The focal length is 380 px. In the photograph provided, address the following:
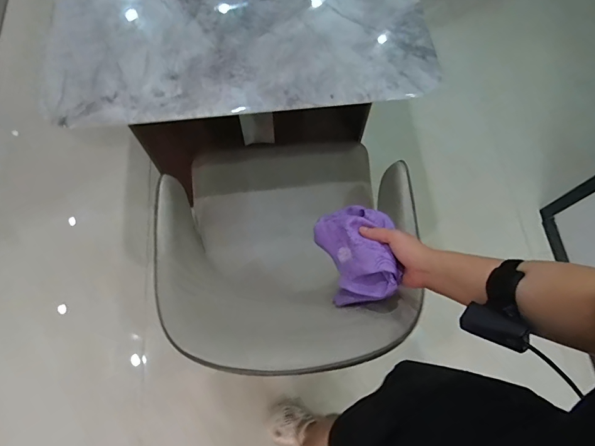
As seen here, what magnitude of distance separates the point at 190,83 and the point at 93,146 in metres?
1.061

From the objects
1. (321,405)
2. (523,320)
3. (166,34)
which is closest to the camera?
(523,320)

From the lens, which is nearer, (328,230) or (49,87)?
(328,230)

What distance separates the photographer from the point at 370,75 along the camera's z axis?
88.0cm

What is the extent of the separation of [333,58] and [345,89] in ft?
0.325

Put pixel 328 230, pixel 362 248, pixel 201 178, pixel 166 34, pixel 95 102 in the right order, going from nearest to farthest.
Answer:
pixel 362 248 < pixel 328 230 < pixel 95 102 < pixel 166 34 < pixel 201 178

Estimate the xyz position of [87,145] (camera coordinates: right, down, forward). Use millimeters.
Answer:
(-930, -343, 1684)

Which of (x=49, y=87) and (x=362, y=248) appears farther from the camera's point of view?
(x=49, y=87)

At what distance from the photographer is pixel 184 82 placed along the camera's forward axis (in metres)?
0.862

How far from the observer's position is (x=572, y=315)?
0.388 metres

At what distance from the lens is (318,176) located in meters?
1.166

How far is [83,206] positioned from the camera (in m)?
1.770

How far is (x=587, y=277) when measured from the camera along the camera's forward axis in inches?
15.68

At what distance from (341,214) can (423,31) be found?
0.560 meters

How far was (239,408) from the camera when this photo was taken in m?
1.362

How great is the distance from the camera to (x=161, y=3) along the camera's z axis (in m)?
0.948

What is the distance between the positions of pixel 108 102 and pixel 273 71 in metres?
0.374

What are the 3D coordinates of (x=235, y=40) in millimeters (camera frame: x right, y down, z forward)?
(-148, -434, 911)

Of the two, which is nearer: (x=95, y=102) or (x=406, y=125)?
(x=95, y=102)

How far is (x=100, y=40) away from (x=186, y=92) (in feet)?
0.860

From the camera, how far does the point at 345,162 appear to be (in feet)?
3.864

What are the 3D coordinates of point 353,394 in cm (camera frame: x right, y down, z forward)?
(20.2, 62.1, 138.7)

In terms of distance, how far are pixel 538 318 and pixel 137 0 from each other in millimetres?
1068
